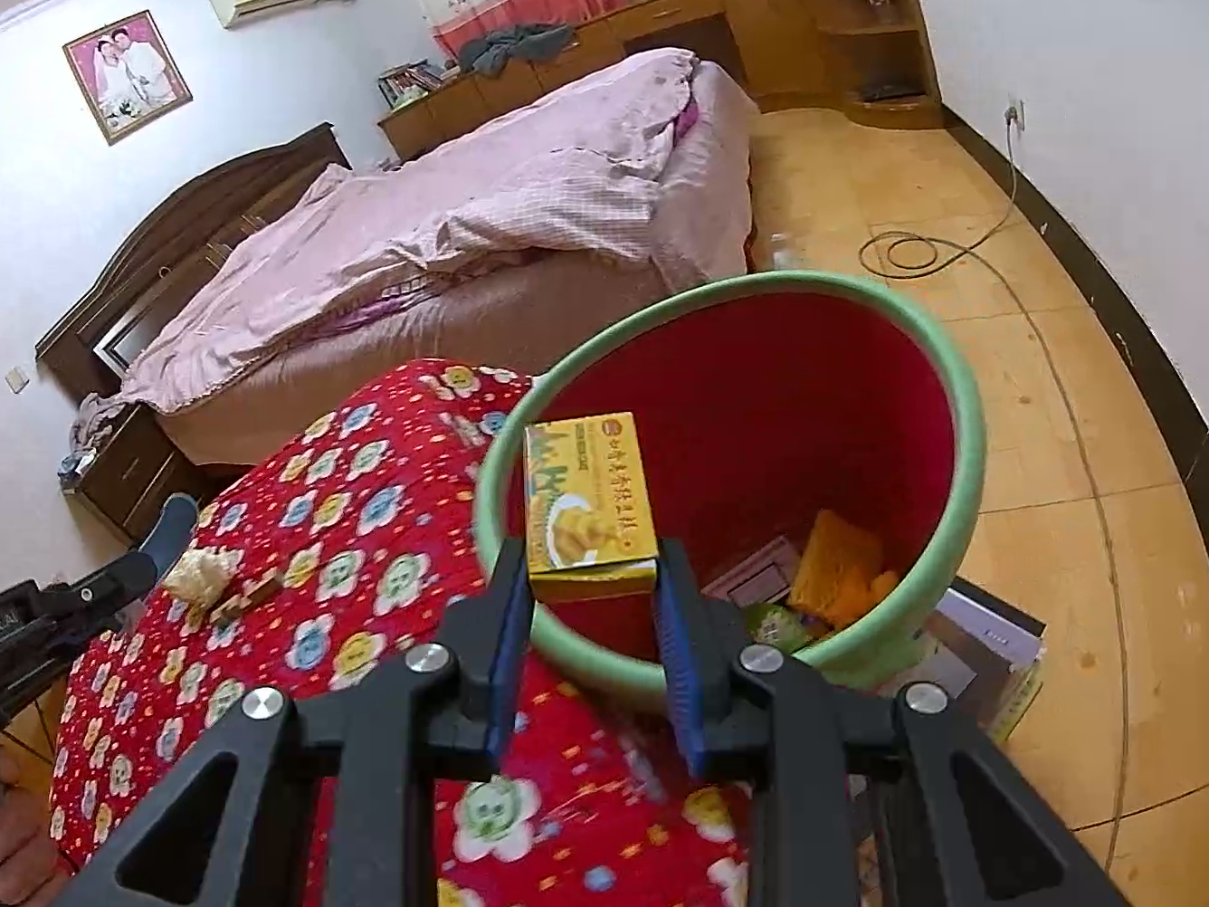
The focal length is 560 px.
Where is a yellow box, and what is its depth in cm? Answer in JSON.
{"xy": [588, 506], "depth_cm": 11.9}
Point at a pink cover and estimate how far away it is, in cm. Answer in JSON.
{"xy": [498, 220], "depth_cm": 79.5}
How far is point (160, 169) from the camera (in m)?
1.84
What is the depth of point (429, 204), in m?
1.33
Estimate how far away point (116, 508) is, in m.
1.38
